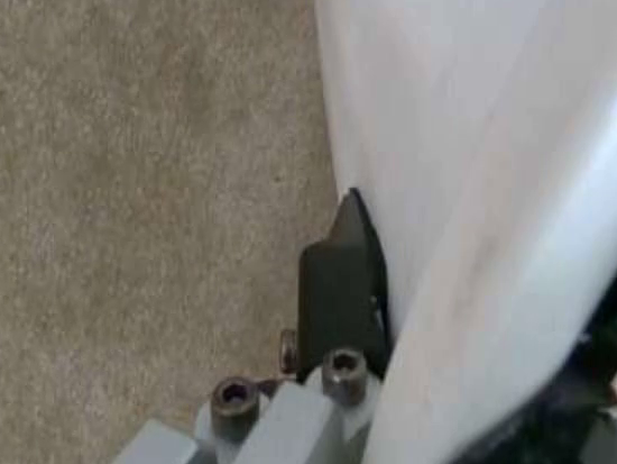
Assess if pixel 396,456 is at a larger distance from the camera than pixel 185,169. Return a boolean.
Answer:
False
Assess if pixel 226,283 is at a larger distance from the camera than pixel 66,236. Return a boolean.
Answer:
True
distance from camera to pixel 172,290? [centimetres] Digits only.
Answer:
34.0
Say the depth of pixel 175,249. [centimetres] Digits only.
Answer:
34.0
